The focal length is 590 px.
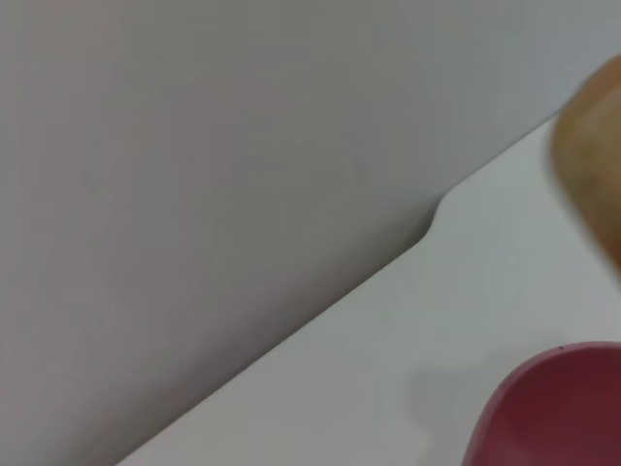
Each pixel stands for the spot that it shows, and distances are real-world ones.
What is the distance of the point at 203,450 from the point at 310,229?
6.17 inches

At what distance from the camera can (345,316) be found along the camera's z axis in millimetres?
414

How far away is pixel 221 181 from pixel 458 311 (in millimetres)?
179

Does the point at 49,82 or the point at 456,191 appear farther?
the point at 456,191

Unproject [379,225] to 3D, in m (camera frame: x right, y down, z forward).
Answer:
(0.058, -0.007, 0.450)

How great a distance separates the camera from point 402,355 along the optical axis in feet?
1.247

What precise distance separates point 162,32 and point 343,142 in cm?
14.3

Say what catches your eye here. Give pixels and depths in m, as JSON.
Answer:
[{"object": "bare grey wall", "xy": [194, 145], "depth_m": 0.317}]

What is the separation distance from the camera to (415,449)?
334mm

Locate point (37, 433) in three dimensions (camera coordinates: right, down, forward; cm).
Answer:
(-15.9, 11.8, 35.5)

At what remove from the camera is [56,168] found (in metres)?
0.281

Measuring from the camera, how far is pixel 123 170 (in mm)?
301

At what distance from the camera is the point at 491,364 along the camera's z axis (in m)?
0.360

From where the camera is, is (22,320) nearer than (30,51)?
No

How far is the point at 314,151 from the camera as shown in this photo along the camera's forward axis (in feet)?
1.218

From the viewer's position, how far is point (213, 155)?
12.91 inches

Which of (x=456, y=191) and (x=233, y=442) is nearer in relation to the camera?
(x=233, y=442)

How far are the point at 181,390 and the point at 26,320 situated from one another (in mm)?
131
